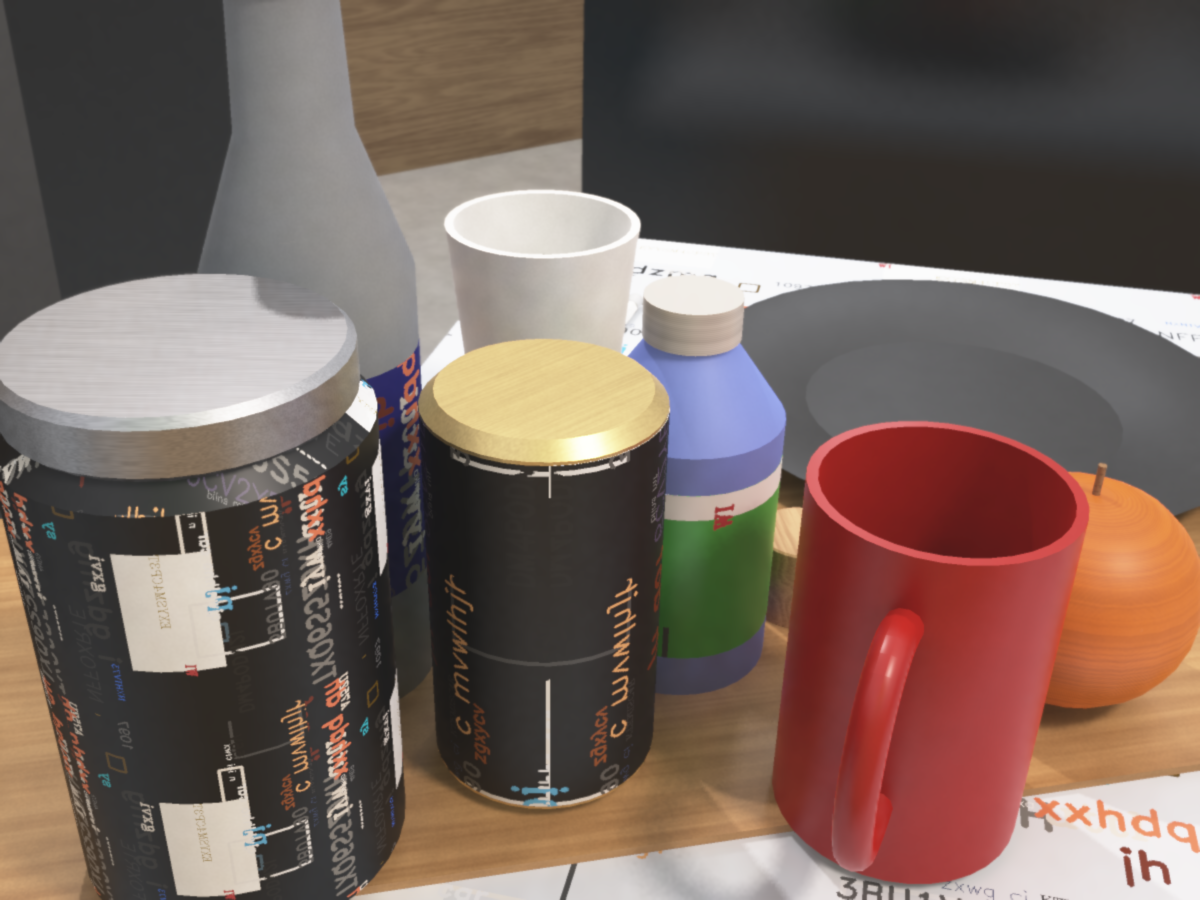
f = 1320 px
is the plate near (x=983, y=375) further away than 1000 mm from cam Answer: Nope.
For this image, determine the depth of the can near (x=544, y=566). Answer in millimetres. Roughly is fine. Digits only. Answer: 334
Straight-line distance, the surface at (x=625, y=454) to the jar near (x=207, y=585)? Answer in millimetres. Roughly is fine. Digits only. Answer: 105
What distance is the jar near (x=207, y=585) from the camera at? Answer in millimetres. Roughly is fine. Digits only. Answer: 278
